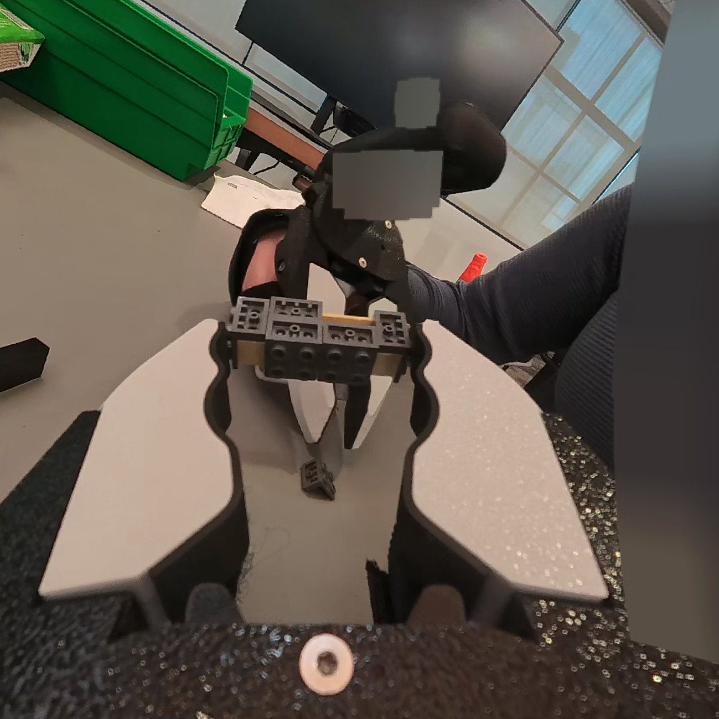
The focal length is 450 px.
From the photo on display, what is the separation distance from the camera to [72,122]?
0.45m

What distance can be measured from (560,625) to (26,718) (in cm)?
6.2

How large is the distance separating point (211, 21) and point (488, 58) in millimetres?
2116

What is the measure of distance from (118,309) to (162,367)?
0.17 metres

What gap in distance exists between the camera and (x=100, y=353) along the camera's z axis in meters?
0.21

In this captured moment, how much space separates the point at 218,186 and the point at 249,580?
1.497 ft

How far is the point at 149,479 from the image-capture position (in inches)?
2.89

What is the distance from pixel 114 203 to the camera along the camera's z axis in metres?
0.35

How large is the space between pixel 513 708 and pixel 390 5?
3000mm

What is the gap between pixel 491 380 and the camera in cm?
10.4

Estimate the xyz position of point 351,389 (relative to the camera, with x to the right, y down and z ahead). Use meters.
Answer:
(-0.006, 0.017, 0.249)

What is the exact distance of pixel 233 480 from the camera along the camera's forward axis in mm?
75

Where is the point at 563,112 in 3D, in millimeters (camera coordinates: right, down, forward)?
(1859, -2285, 4279)

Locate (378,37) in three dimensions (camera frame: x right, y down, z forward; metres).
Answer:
(0.093, -1.750, 2.424)

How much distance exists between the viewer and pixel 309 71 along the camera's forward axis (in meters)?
2.42

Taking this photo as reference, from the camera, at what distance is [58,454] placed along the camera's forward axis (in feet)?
0.25

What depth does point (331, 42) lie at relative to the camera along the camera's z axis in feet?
7.80

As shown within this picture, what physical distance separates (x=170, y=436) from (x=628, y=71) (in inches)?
214.55
